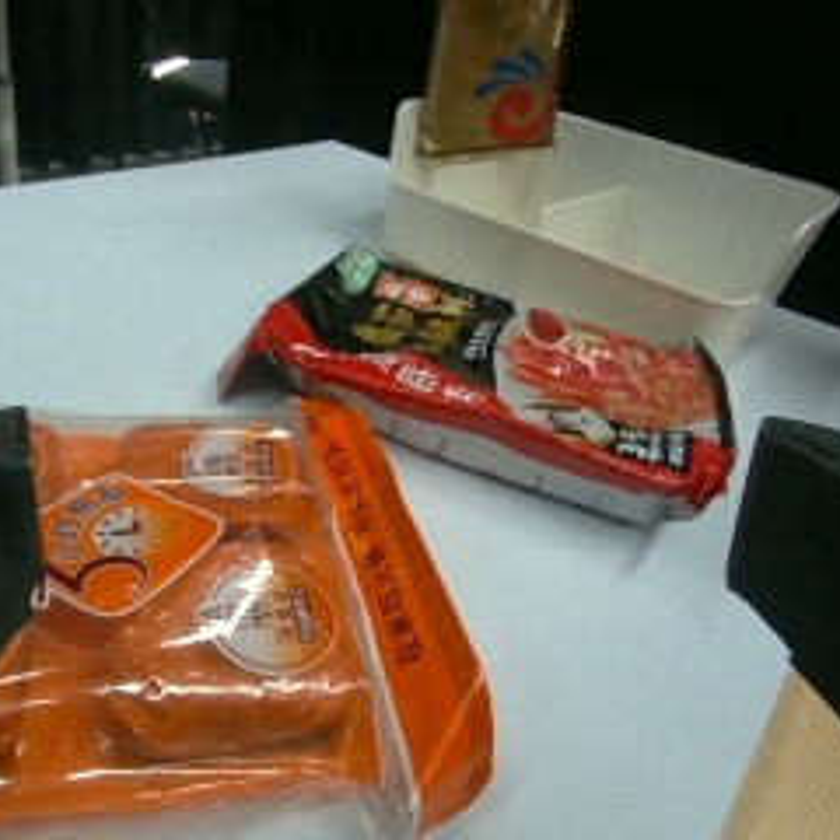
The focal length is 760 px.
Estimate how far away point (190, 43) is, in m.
2.25
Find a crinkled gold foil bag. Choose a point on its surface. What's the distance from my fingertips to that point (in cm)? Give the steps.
Where the fingertips would meet: pixel (380, 471), depth ≈ 11.4 cm
Crinkled gold foil bag: pixel (498, 40), depth ≈ 43.2 cm
Ahead = object depth - fingertip depth = 43.2 - 11.4 = 31.8 cm
Right of the fingertips ≈ 9.5 cm
Down from the fingertips ≈ -22.5 cm
Straight-line distance = √(ahead² + right² + down²) = √(31.8² + 9.5² + (-22.5)²) = 40.1 cm
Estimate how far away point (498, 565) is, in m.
0.27
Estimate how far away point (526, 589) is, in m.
0.26
